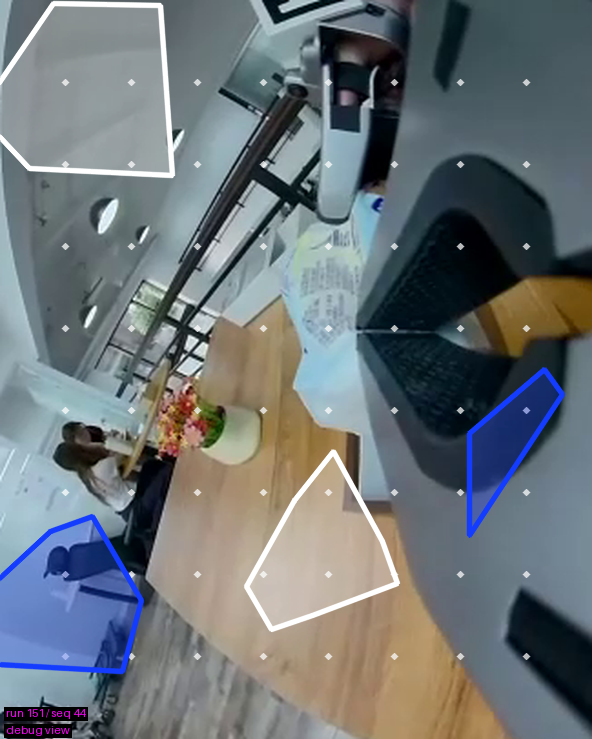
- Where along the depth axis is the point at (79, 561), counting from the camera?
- 128.2 cm.
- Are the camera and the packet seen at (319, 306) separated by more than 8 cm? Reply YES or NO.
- YES.
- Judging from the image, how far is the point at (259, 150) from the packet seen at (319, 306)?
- 105.3 cm.
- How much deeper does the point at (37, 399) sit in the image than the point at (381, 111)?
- 239.0 cm.
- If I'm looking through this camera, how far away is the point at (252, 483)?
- 48.1 cm.
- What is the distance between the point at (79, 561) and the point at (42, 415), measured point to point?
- 220.3 cm.
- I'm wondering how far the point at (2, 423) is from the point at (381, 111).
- 403.9 cm.
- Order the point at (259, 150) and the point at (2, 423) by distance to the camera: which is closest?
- The point at (259, 150).
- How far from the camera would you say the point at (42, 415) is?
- 247.7 cm.
